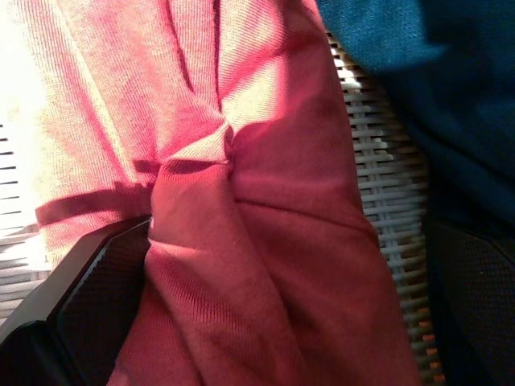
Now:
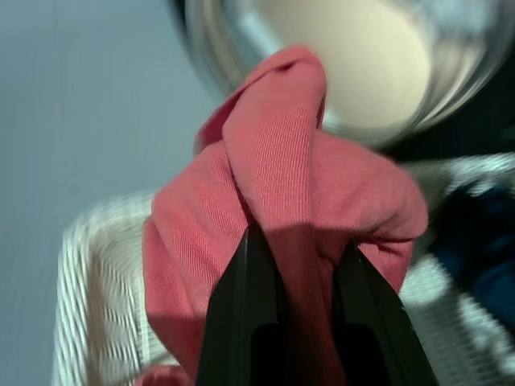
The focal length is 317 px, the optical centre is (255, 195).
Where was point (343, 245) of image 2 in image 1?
on the gripper
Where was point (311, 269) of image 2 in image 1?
moved
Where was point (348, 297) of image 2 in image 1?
on the gripper
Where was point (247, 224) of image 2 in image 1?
moved
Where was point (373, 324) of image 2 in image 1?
on the gripper
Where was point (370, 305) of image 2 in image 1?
on the gripper
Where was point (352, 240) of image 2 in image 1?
on the gripper
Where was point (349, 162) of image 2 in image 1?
moved
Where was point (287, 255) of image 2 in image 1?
moved
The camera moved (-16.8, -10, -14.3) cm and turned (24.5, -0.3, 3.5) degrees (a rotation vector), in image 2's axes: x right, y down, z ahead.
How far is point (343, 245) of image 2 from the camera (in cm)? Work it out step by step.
In image 1: it moves with the camera, so can't triangulate
Depth ≈ 9.0 cm
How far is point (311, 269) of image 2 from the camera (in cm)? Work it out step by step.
In image 1: it moved, so can't triangulate
Depth ≈ 8.4 cm
